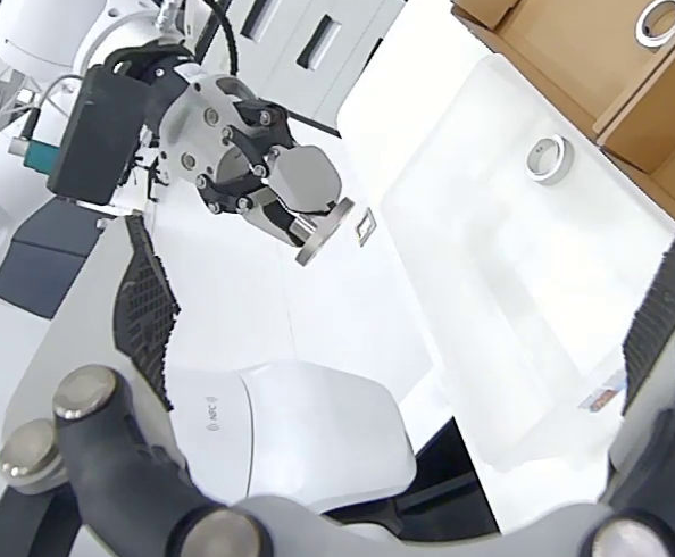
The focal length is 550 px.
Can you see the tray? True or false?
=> true
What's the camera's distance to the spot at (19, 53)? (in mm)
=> 398 millimeters
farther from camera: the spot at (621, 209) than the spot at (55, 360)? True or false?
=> true
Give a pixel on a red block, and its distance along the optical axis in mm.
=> not in this picture
